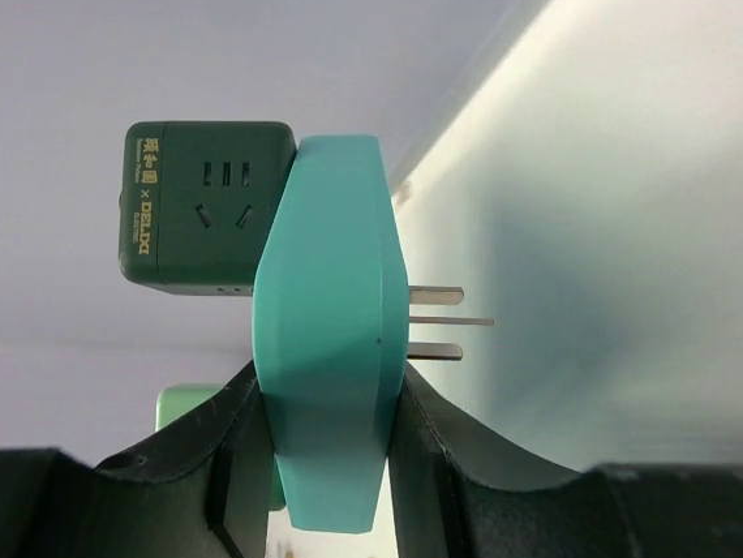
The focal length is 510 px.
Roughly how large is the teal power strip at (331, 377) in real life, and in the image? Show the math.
Actual size: about 13.8 cm
Edge pixels: (331, 137), (331, 531)
Size in the image = 531 - 137 = 394 px
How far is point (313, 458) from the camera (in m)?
0.134
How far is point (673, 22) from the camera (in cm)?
13.0
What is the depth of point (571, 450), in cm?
15.7
